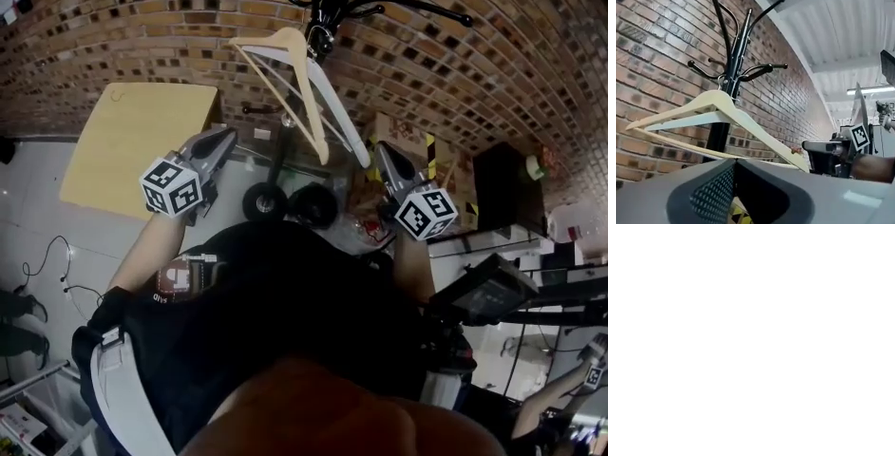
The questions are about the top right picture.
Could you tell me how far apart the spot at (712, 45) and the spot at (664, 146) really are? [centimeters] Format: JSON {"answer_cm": 57.5}
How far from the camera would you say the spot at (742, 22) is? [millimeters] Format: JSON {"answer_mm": 777}
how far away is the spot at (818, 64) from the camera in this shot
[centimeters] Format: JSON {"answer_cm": 236.4}
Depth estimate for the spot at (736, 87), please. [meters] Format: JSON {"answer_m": 0.344}
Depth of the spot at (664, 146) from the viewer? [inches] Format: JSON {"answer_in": 16.3}
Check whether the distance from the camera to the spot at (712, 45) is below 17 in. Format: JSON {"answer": false}
